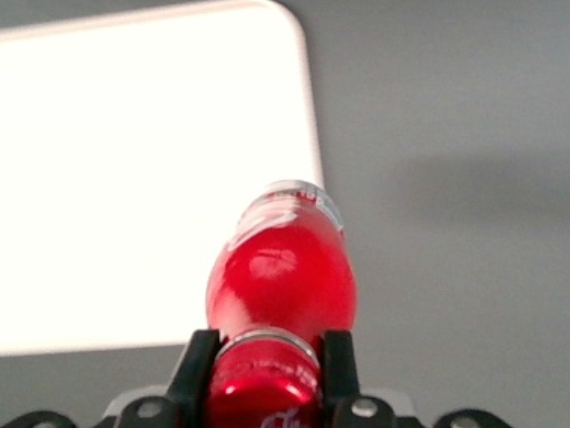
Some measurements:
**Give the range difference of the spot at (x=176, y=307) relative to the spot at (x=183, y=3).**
6.8 centimeters behind.

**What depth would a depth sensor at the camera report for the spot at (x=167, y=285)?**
Roughly 48.3 centimeters from the viewpoint.

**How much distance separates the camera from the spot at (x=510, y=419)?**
About 49.0 centimeters.

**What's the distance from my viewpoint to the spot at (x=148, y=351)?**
It's roughly 50.6 centimeters from the lens.

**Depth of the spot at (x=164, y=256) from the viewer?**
It's 47.6 centimeters away.

